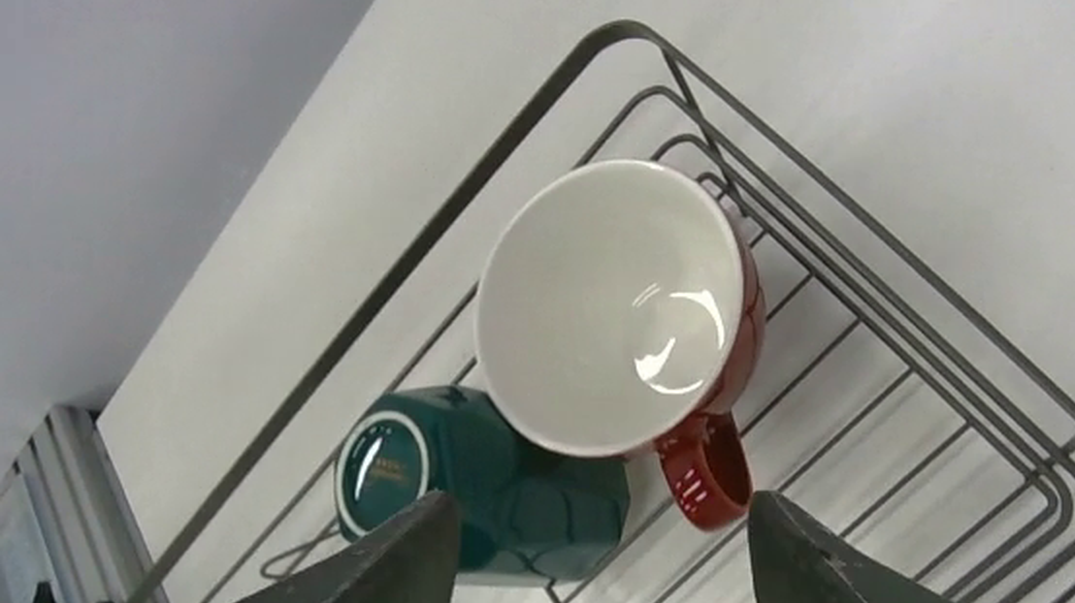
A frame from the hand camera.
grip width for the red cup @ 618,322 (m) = 0.11
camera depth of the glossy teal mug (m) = 0.30
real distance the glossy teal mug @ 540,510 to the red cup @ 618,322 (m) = 0.09
